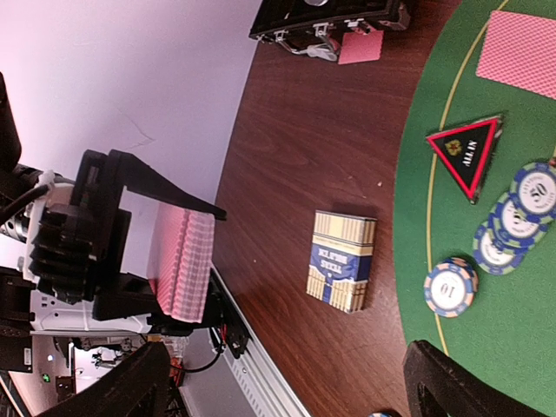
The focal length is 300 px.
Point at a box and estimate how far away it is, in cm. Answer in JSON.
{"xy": [342, 238], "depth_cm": 27.2}
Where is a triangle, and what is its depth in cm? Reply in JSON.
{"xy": [464, 148], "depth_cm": 18.3}
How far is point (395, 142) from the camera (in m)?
0.251
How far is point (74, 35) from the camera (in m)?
0.374
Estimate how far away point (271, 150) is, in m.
0.427
